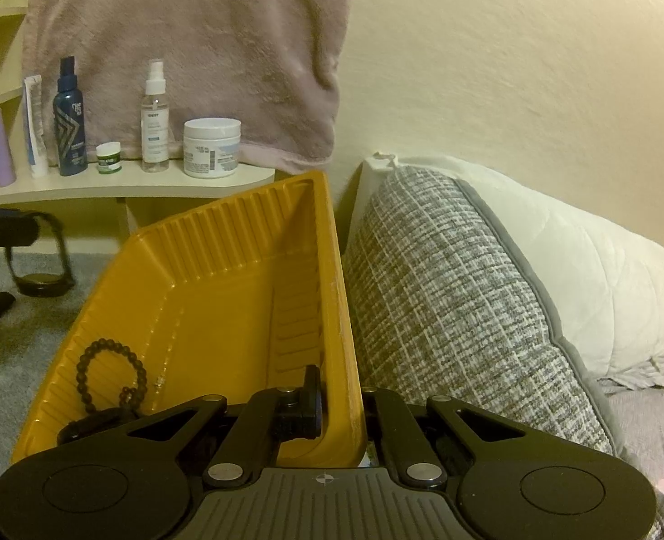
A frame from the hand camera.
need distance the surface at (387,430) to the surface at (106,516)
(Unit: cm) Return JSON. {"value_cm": 6.2}
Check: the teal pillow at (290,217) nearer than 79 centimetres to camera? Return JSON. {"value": null}
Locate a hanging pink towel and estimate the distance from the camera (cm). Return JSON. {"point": [198, 61], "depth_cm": 30.5}
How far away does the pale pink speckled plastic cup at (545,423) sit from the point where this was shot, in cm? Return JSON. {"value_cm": null}
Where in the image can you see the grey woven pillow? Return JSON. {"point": [452, 310]}
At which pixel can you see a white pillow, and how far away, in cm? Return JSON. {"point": [574, 269], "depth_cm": 34.8}
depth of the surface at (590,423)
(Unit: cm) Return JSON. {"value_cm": 13.7}
